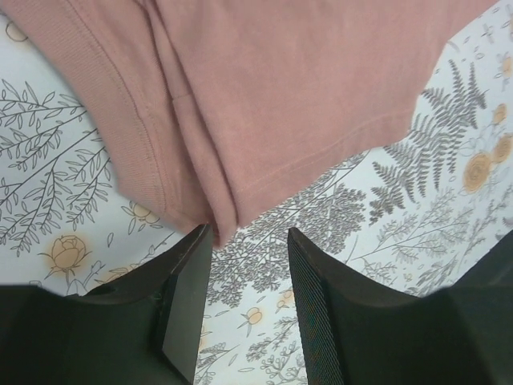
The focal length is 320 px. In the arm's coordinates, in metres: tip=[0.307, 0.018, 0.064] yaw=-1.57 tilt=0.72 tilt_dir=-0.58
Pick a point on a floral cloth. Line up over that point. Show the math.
Floral cloth: pixel (412, 210)
Spot straight below the gripper: (223, 212)
Offset right in the picture ≈ 0.185 m
Offset up in the picture ≈ -0.032 m
Picture right, in the arm's axes = (cos(yaw), sin(yaw)) = (cos(-1.57), sin(-1.57)) = (0.001, -1.000)
Picture up, in the arm's axes = (-sin(yaw), cos(yaw)) = (1.000, 0.001)
Move = offset right * picture right + offset up * picture up = 0.185 * (0.001, -1.000) + (-0.032) * (1.000, 0.001) = (-0.032, -0.185) m
New position = tip + move = (0.307, 0.018) + (-0.032, -0.185) = (0.275, -0.167) m
Length of the move = sqrt((-0.032)^2 + (-0.185)^2) = 0.188 m
Lined up already (within 0.02 m)? 0.188 >= 0.02, so no
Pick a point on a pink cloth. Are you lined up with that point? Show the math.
Pink cloth: pixel (223, 103)
Spot straight below the gripper: (223, 212)
Offset right in the picture ≈ 0.000 m
Offset up in the picture ≈ 0.058 m
Picture right, in the arm's axes = (cos(yaw), sin(yaw)) = (cos(-1.57), sin(-1.57)) = (0.001, -1.000)
Picture up, in the arm's axes = (-sin(yaw), cos(yaw)) = (1.000, 0.001)
Move = offset right * picture right + offset up * picture up = 0.000 * (0.001, -1.000) + 0.058 * (1.000, 0.001) = (0.058, 0.000) m
New position = tip + move = (0.307, 0.018) + (0.058, 0.000) = (0.365, 0.018) m
Length of the move = sqrt(0.058^2 + 0.000^2) = 0.058 m
Lined up (within 0.02 m)? 0.058 >= 0.02, so no
